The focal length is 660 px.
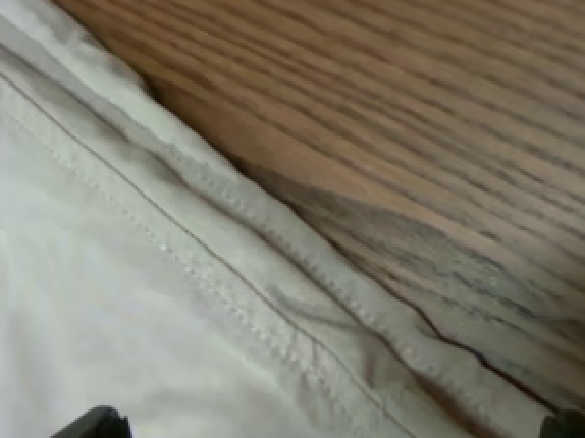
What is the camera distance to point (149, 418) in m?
0.172

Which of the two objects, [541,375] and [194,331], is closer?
[541,375]

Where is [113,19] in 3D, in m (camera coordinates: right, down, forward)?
(-0.052, -0.059, 0.196)

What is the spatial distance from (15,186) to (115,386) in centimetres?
6.6

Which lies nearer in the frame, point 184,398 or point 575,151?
point 575,151

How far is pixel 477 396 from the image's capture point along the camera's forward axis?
0.140 m

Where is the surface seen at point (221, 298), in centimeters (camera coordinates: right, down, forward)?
(-1.7, 2.0, 16.6)

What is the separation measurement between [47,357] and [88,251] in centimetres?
3.2

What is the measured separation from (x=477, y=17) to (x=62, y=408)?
0.482 feet

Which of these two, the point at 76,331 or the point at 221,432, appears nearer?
the point at 221,432

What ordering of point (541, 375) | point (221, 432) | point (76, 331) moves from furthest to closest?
1. point (76, 331)
2. point (221, 432)
3. point (541, 375)

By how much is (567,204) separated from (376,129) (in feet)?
0.155

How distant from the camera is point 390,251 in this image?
0.152m

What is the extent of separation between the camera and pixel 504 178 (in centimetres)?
14.3

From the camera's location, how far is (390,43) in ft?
0.520

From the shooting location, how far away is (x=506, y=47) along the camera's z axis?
147mm

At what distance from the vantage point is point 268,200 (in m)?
0.167

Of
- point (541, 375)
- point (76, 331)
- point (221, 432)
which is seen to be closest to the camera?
point (541, 375)

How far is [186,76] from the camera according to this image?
0.182 metres

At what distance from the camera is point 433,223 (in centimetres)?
14.8

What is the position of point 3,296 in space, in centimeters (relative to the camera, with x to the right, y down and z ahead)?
(-8.3, 2.2, 19.5)

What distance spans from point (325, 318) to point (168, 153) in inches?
2.48

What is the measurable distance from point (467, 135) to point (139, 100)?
9.1 centimetres
